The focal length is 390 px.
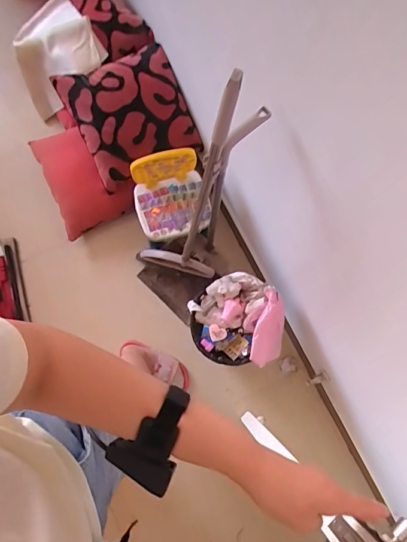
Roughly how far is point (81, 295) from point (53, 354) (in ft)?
3.456

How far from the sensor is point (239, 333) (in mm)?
1085

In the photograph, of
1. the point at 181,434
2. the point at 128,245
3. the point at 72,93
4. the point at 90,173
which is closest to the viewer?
the point at 181,434

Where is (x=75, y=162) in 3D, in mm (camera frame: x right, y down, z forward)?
(-376, -320, 1140)

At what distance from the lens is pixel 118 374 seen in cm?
34.8

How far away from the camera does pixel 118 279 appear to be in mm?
1316

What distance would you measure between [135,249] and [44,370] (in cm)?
94.7

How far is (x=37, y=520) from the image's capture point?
0.346 m

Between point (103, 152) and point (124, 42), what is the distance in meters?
0.290

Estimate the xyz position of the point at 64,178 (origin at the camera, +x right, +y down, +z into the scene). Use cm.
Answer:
(-43.0, -28.6, 119.6)

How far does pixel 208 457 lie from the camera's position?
0.362m

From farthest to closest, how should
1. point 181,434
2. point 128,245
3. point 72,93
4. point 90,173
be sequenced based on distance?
point 128,245, point 90,173, point 72,93, point 181,434

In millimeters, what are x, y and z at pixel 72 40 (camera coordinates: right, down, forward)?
(-345, -606, 1017)

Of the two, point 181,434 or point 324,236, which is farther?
point 324,236

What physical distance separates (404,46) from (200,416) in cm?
78.7

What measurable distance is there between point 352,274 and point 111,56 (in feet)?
3.068

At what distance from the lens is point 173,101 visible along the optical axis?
1.129 meters

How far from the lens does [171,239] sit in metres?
1.215

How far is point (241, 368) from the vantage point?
1.335 m

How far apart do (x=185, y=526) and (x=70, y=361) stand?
1158 mm

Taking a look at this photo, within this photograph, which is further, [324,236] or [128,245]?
[128,245]

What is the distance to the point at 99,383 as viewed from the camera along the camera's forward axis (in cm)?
34.5
